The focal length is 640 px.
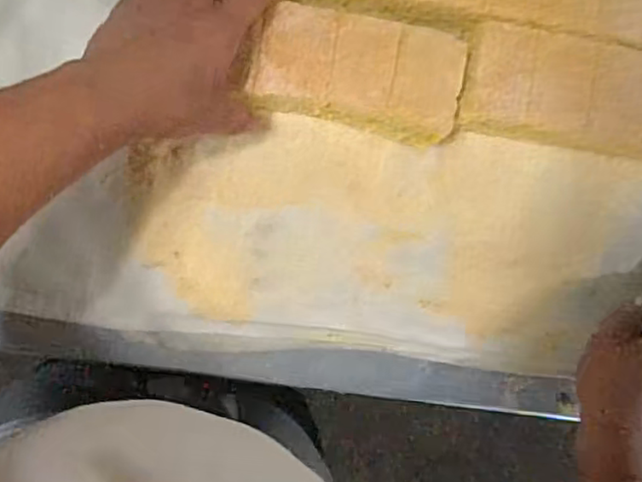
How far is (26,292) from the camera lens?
1.650 ft

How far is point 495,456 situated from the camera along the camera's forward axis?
54.0 cm

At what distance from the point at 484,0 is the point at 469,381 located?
0.32m

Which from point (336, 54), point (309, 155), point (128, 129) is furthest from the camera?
point (309, 155)

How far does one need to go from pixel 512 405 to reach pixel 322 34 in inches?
13.53

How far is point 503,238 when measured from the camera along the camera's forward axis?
0.57 meters

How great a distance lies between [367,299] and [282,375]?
10.0 centimetres

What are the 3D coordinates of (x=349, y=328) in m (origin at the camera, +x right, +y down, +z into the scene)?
(0.024, 0.076, 0.561)

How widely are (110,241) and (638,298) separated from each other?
459 millimetres

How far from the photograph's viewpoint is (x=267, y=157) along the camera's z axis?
531 millimetres

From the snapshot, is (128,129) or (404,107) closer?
(128,129)

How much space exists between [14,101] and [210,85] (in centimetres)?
12.2

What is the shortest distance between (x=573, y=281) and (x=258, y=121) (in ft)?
1.02

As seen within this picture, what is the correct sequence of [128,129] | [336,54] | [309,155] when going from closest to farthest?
[128,129], [336,54], [309,155]

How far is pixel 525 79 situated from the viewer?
1.666ft

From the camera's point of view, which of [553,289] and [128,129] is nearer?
[128,129]

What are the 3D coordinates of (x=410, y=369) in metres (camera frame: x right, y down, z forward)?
(0.078, 0.113, 0.564)

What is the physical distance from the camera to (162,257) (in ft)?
1.69

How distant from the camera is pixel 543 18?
51.9 cm

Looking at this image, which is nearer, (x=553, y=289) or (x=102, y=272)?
(x=102, y=272)

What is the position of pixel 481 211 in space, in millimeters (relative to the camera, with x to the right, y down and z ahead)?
(140, -26, 564)

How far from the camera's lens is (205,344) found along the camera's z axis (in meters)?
0.54

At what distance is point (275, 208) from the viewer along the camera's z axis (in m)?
0.54
